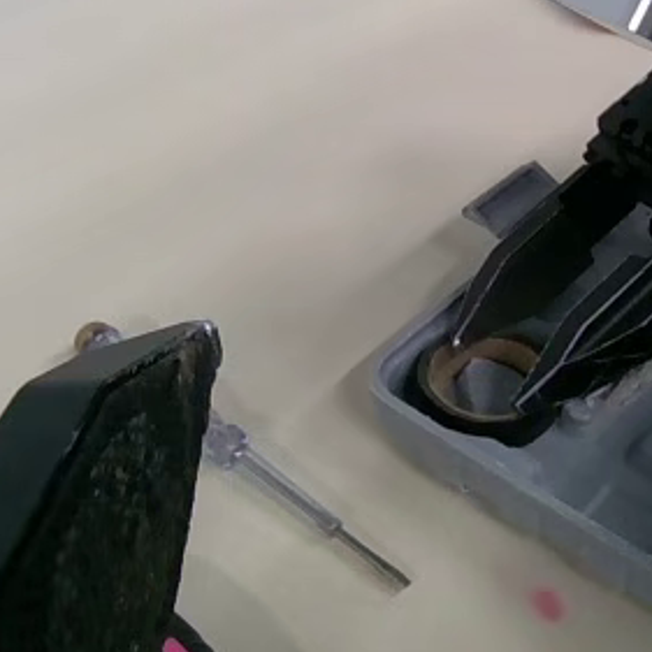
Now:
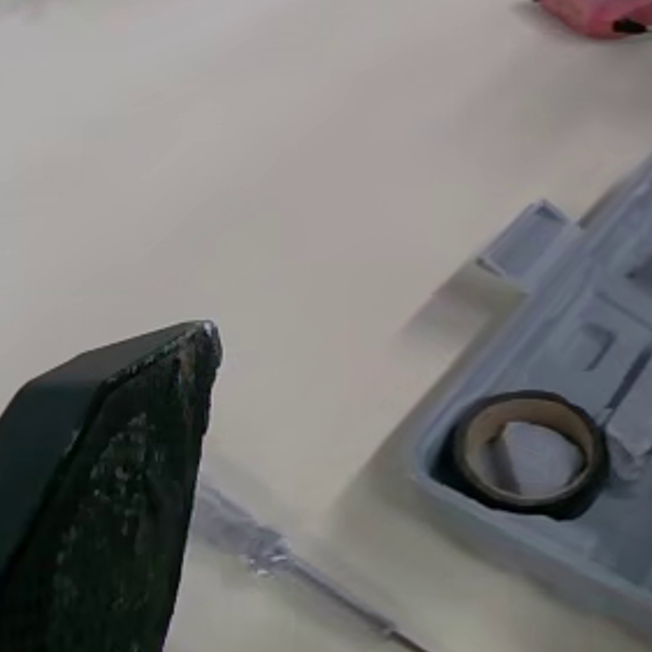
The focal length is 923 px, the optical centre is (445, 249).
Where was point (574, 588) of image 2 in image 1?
[513, 508]
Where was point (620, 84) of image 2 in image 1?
[629, 73]
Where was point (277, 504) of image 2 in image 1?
[247, 408]
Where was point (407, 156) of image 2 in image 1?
[414, 117]
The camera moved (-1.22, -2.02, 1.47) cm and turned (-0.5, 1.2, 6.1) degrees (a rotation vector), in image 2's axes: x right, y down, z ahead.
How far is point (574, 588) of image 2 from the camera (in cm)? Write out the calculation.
Match in image 1: (513, 508)
Lens distortion: small
With the camera's turn undone = (513, 508) rotated by (0.5, -1.2, -6.1) degrees = (520, 491)
Disparity in y = 491 - 588 = -97 px
Pixels from centre = 491 - 249 = 242 px
Depth = (focal length × move down - pixels from centre × move ahead) / disparity = (923 × (-2.02) - 242 × 1.47) / (-97) = (-1864.46 - 355.74) / (-97) = -2220.2 / (-97) = 22.9 cm
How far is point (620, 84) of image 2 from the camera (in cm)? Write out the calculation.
Match in image 1: (629, 73)
Lens distortion: small
With the camera's turn undone = (629, 73) rotated by (0.5, -1.2, -6.1) degrees = (589, 48)
Disparity in y = 48 - 84 = -36 px
Pixels from centre = 48 - 249 = -201 px
Depth = (focal length × move down - pixels from centre × move ahead) / disparity = (923 × (-2.02) - (-201) × 1.47) / (-36) = (-1864.46 - (-295.47)) / (-36) = -1568.99 / (-36) = 43.6 cm
